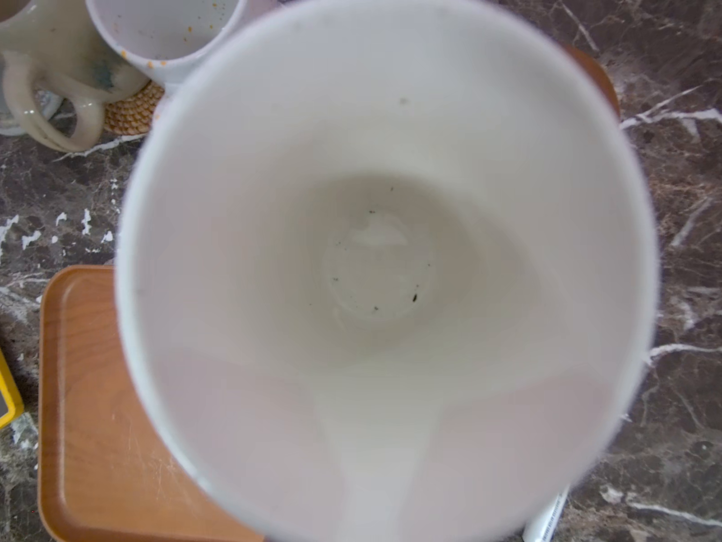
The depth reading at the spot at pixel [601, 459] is 9 inches.
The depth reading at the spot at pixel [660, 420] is 9 inches.
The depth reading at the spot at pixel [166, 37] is 8 inches.
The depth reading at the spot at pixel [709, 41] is 9 inches.
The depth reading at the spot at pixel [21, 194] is 11 inches.
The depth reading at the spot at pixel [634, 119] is 9 inches.
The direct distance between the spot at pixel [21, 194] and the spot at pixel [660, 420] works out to 22 inches.
